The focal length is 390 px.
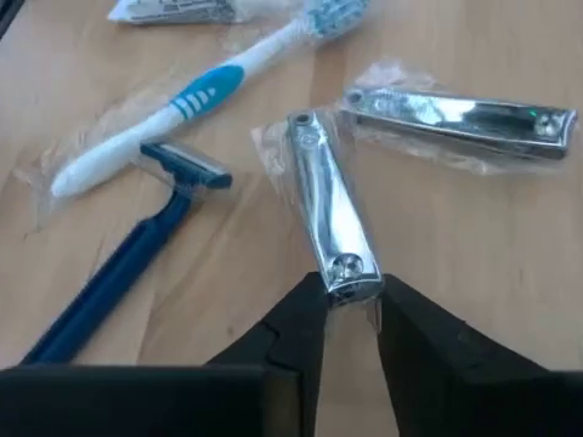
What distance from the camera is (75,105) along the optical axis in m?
0.20

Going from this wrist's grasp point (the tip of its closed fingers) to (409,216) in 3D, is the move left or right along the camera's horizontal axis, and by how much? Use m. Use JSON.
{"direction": "right", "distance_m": 0.021}

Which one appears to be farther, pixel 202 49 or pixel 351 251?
pixel 202 49

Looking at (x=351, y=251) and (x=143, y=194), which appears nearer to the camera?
(x=351, y=251)

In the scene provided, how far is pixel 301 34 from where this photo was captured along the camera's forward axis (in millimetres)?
172

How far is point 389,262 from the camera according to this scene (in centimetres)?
12.6

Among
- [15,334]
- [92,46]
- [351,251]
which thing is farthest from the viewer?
[92,46]

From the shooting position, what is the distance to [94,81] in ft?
0.67

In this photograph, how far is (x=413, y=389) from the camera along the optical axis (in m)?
0.07

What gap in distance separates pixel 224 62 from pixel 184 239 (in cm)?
7.8

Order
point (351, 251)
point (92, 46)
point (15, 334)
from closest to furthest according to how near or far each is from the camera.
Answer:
point (351, 251)
point (15, 334)
point (92, 46)

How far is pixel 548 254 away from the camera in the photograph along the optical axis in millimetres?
114

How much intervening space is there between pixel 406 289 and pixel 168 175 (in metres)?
0.11

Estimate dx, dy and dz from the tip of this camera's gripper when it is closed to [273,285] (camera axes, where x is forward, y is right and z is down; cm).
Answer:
(2.4, -2.4, 0.3)

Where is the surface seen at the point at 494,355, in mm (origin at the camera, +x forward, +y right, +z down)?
(60, 32, 22)

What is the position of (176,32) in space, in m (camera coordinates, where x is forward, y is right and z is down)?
(0.207, -0.059, -0.096)

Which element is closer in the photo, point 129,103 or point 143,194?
point 143,194

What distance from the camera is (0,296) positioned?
0.16m

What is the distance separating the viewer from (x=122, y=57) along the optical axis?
0.685ft

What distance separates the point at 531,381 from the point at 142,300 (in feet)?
0.42

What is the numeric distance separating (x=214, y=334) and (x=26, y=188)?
0.386ft

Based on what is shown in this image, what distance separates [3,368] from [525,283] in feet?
0.59

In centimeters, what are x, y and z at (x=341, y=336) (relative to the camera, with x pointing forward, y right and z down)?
(11.9, 1.6, 3.6)

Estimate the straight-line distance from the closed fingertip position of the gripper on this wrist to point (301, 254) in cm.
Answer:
3.2

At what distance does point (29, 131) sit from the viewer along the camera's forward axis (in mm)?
200

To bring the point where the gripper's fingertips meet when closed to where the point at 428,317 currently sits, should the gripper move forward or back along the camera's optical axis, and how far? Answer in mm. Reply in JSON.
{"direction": "back", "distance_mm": 33}
